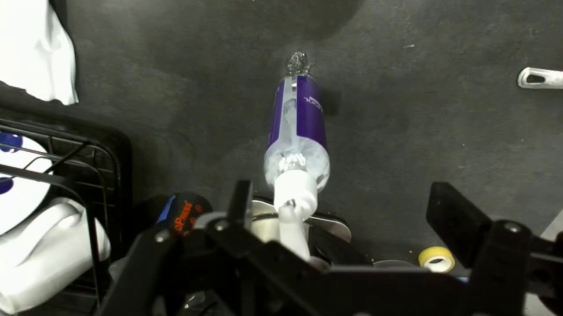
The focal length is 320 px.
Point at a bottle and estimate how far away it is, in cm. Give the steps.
Pixel: (296, 158)
Endpoints: (267, 149), (329, 160)
Size in the image = √((329 - 267)² + (160 - 149)²) = 63 px
Real size ≈ 4.3 cm
Distance from the camera = focal length × real size / size in the image = 320 × 4.3 / 63 = 21.8 cm
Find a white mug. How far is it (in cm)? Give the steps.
Pixel: (45, 253)
Endpoints: (19, 225), (62, 288)
Size in the image = √((62 - 19)² + (288 - 225)²) = 76 px
Real size ≈ 7.9 cm
Distance from the camera = focal length × real size / size in the image = 320 × 7.9 / 76 = 33.3 cm
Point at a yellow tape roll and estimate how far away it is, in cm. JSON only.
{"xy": [436, 260], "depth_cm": 46.1}
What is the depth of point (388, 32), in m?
0.305
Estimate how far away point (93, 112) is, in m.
0.378
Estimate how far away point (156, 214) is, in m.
0.463
